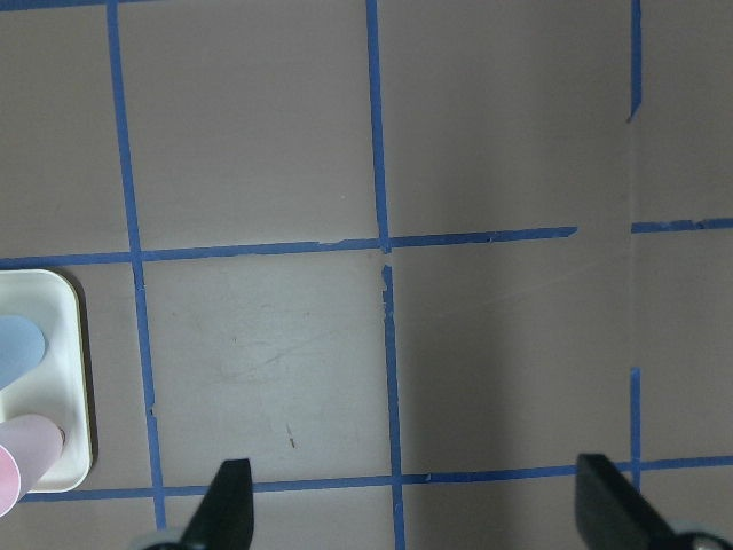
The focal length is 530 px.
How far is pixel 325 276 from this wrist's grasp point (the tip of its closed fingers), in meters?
0.363

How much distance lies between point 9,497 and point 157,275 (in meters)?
0.223

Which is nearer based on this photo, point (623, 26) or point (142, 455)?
point (623, 26)

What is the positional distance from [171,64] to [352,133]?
0.179 meters

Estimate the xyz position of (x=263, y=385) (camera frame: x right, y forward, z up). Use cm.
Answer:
(-10.5, 52.6, -10.7)

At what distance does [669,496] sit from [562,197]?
0.325 metres

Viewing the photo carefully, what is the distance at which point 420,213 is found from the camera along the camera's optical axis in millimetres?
508

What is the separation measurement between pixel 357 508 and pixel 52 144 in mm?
462

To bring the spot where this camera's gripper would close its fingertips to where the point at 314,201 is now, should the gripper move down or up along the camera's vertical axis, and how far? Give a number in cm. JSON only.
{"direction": "up", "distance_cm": 13.0}

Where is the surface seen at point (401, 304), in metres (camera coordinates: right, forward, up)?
(0.031, 0.517, -0.026)

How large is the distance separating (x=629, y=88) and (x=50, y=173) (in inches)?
21.70

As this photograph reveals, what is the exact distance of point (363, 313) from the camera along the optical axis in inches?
20.41

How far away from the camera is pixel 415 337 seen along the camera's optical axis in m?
0.521

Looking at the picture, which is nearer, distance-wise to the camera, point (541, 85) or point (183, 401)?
point (541, 85)

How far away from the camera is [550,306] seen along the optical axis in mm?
518

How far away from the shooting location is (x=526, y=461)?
53.5cm

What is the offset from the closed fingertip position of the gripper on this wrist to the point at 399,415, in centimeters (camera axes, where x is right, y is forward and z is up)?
(1.7, 36.9, -8.0)

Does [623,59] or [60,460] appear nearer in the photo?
[623,59]

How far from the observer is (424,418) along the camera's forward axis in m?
0.530

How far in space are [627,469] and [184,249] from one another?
491mm

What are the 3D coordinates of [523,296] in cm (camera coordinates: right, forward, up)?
(15.0, 51.7, -1.9)

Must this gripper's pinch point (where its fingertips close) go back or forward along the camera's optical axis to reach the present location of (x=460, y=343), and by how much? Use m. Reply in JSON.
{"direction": "forward", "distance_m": 0.361}

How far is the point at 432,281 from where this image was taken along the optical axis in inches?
20.28

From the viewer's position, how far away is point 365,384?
52.6 cm

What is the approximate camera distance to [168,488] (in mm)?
538
